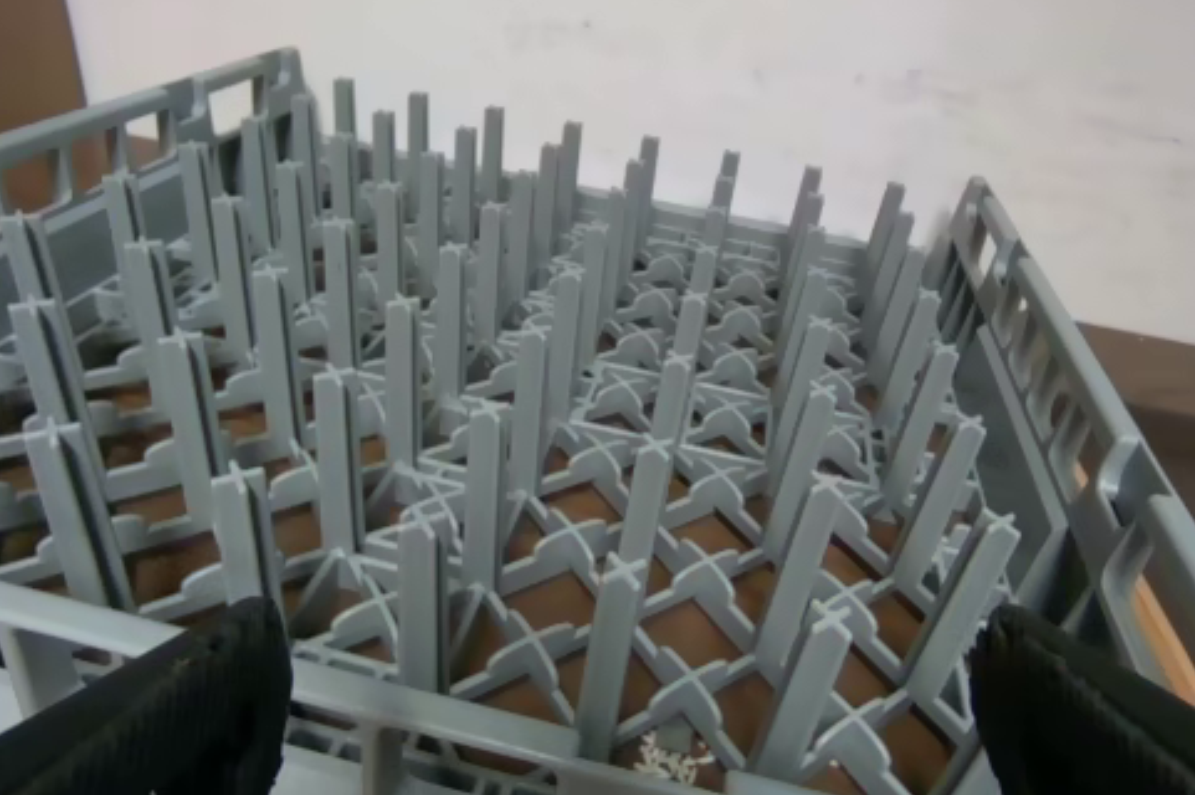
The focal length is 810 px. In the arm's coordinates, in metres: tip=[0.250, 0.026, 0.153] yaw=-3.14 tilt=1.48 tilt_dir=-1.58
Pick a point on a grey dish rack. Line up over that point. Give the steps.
Grey dish rack: pixel (637, 470)
Going straight down, the gripper lands: below the image
Error right in the image ≈ 0.014 m
Error up in the image ≈ 0.144 m
Image right, in the arm's axes = (cos(yaw), sin(yaw)) = (cos(-3.14), sin(-3.14)) = (-1.000, -0.002)
Image up, in the arm's axes = (-sin(yaw), cos(yaw)) = (0.002, -1.000)
Move = error right × image right + error up × image up = 0.014 × (-1.000, -0.002) + 0.144 × (0.002, -1.000) = (-0.014, -0.144) m
Goal = tip + move = (0.250, 0.026) + (-0.014, -0.144) = (0.236, -0.118) m
Length of the move = √((-0.014)² + (-0.144)²) = 0.145 m
Lined up before moving (within 0.02 m)? 0.145 ≥ 0.02, so no
